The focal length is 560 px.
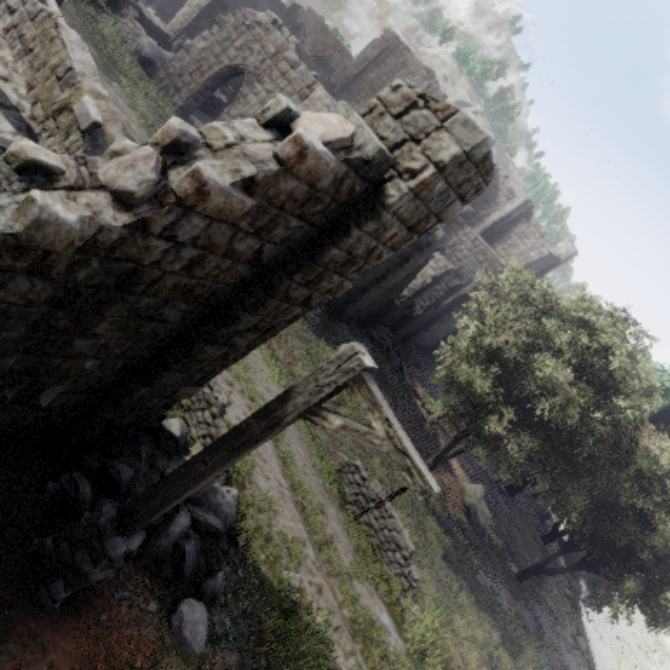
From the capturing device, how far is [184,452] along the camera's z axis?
34.3 feet

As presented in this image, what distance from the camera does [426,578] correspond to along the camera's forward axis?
16.2 m

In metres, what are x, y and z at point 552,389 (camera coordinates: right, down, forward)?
(6.35, 1.46, 17.72)

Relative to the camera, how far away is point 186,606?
8.24 meters

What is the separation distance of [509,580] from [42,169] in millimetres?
24269

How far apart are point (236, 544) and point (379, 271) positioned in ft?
50.2

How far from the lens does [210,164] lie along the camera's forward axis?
4906mm

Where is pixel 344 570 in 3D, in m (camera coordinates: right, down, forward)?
(0.12, 4.90, 12.75)

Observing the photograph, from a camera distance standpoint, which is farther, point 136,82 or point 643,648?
point 643,648

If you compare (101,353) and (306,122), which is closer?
(306,122)

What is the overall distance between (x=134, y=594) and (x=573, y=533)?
71.1 ft

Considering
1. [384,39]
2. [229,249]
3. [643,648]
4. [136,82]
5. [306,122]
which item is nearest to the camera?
[306,122]

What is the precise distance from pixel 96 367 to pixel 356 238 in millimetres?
3584

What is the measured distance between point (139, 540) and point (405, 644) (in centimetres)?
855

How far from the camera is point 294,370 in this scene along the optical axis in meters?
17.2

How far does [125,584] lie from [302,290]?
468 cm

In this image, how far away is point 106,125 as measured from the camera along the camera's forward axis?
927cm

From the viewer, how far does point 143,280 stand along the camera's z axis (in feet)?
18.1

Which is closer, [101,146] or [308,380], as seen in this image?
[308,380]

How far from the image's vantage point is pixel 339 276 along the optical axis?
743 cm

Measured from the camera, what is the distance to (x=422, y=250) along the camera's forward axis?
23.6 m

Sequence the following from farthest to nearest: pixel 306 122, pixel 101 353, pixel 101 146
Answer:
pixel 101 146
pixel 101 353
pixel 306 122

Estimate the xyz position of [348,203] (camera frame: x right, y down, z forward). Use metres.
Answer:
(0.14, -1.56, 6.41)
